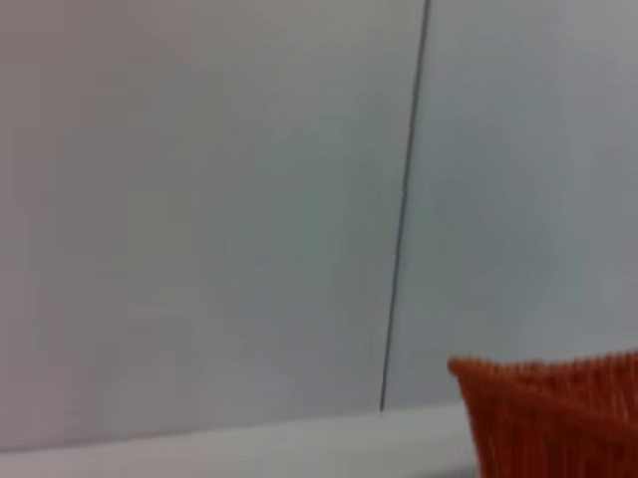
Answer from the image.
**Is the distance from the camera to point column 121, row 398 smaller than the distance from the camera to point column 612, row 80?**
yes

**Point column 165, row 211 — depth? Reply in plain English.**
0.463m, roughly.

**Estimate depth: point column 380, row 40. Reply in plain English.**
0.522m.

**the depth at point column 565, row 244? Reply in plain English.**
Estimated at 0.652m.

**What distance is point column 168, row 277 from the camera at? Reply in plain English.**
I'd say 0.477m.

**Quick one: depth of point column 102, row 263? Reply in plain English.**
Point column 102, row 263 sits about 0.449m away.

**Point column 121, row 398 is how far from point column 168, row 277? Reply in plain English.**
Roughly 0.104m in a straight line.

